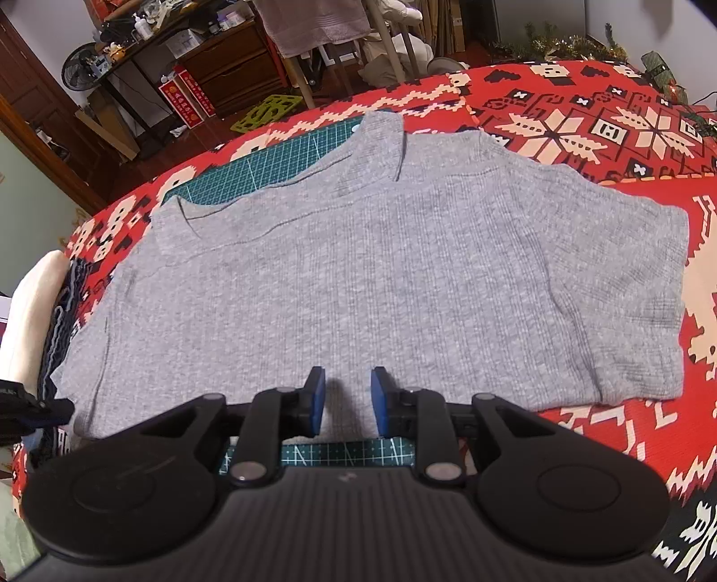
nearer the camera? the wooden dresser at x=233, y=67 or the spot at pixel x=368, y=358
It's the spot at pixel x=368, y=358.
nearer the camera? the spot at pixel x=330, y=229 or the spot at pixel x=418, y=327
It's the spot at pixel x=418, y=327.
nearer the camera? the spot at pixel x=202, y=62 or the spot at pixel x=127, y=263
It's the spot at pixel x=127, y=263.
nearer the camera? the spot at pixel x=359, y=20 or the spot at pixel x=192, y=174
It's the spot at pixel x=192, y=174.
